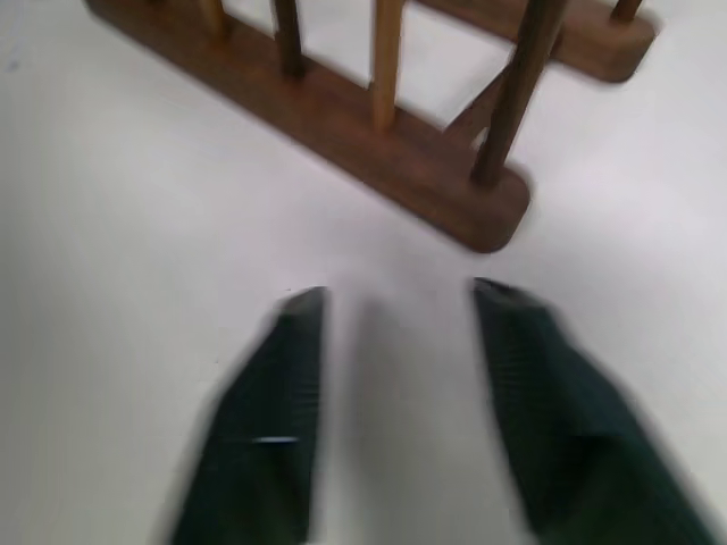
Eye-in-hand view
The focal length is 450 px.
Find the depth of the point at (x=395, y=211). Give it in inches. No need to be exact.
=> About 6 inches
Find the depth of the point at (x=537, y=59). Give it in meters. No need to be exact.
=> About 0.09 meters
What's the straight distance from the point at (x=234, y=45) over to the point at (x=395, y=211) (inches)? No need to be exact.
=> About 4 inches
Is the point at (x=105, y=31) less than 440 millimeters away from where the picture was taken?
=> Yes
